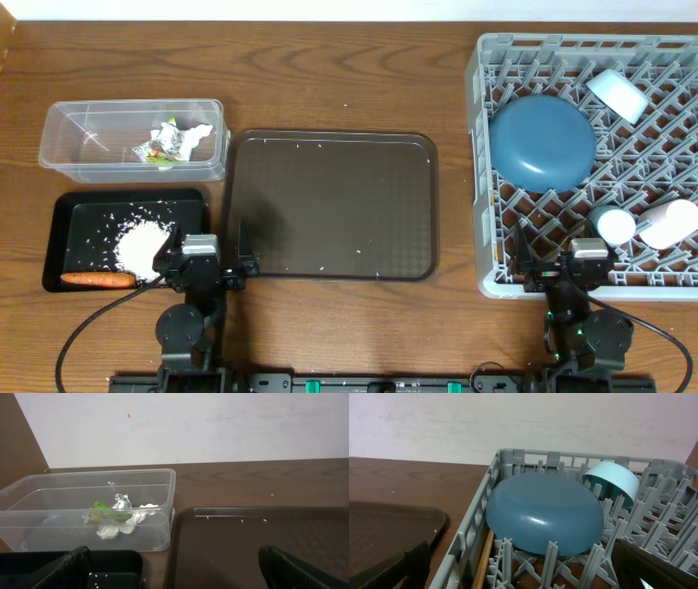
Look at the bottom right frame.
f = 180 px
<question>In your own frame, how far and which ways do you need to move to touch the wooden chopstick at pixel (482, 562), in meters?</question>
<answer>Estimate: 0.057 metres left, 0.128 metres down and 0.115 metres forward.</answer>
